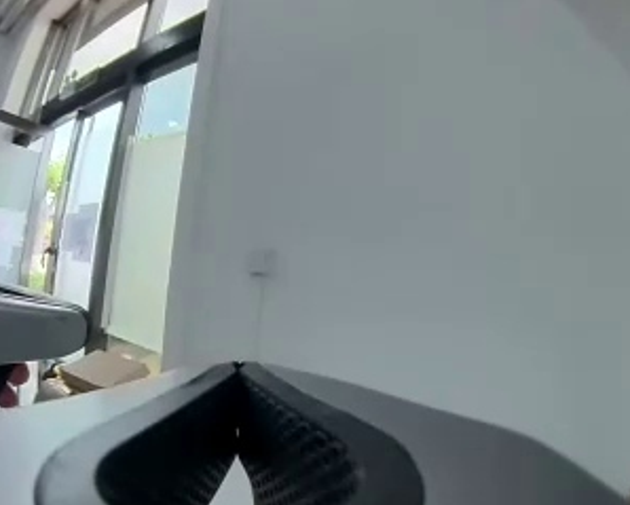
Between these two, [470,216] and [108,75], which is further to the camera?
[108,75]

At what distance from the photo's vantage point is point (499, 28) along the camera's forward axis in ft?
2.586

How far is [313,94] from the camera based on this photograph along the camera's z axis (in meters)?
0.990

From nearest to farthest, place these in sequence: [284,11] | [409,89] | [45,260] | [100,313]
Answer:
[409,89] < [284,11] < [100,313] < [45,260]

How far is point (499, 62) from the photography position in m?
0.788

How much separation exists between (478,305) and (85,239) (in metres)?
2.303

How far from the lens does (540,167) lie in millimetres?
744

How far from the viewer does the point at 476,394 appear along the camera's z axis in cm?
74.9

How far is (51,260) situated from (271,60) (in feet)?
7.447

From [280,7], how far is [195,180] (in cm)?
79.8

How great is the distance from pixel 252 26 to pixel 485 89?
0.932 meters

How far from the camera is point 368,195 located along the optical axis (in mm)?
900

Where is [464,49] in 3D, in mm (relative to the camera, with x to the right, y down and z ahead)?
(465, -576, 826)

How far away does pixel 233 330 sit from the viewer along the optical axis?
1009 mm

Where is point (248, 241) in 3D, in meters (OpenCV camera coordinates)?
(-0.214, -0.033, 1.023)

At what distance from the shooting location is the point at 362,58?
939 mm

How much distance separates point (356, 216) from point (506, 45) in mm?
674

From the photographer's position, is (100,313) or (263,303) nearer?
(263,303)

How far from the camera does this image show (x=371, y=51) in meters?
0.931

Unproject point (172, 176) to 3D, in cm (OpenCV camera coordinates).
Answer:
(-79.8, -42.5, 164.7)

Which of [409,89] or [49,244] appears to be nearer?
[409,89]

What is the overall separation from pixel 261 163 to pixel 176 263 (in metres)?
0.478

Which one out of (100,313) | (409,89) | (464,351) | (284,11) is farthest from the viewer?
(100,313)
